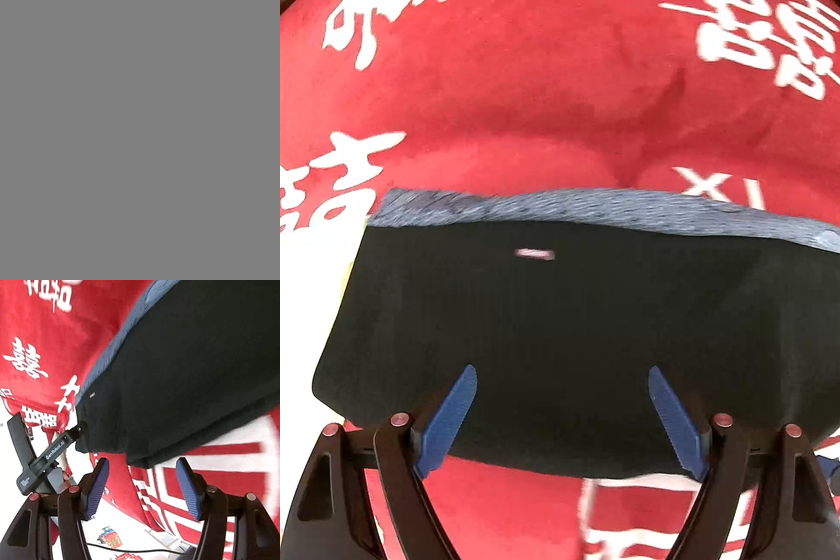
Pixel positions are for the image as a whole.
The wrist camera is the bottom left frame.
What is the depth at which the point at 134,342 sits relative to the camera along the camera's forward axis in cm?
20.0

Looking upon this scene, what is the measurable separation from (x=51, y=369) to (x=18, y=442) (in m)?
0.352

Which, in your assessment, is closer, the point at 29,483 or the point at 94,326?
the point at 29,483

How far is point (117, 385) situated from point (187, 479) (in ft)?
0.735

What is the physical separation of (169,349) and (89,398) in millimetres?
295

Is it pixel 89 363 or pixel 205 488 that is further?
pixel 89 363

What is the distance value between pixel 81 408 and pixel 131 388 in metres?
0.279

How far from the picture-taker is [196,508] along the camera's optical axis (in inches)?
2.47

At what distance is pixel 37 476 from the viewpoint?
0.617 feet

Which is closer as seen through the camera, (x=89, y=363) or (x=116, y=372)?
(x=116, y=372)

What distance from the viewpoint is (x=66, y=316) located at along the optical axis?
0.804 feet

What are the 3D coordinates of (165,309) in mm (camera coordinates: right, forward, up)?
(31, 138, 136)

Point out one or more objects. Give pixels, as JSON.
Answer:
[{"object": "pants", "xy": [203, 370]}, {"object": "red blanket", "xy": [28, 346]}, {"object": "black cable", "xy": [136, 551]}]

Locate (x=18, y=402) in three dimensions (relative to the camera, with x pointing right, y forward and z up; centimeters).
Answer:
(-88.7, 77.1, 13.4)

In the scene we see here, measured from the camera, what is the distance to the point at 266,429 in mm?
101

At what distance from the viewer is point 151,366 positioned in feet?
0.582

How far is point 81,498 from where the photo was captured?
6.9cm

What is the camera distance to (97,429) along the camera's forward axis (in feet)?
1.162
